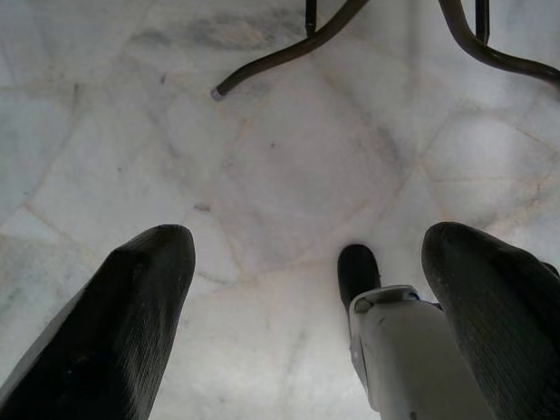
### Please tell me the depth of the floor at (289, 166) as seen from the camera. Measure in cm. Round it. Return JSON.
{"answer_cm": 69}

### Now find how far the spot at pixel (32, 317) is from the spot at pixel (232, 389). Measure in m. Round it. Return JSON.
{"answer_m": 0.44}

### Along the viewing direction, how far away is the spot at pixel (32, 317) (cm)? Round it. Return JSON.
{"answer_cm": 75}

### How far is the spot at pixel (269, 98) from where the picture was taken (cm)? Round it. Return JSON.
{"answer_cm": 71}

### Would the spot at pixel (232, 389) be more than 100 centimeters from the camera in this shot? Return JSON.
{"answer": false}

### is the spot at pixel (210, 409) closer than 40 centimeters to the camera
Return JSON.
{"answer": false}

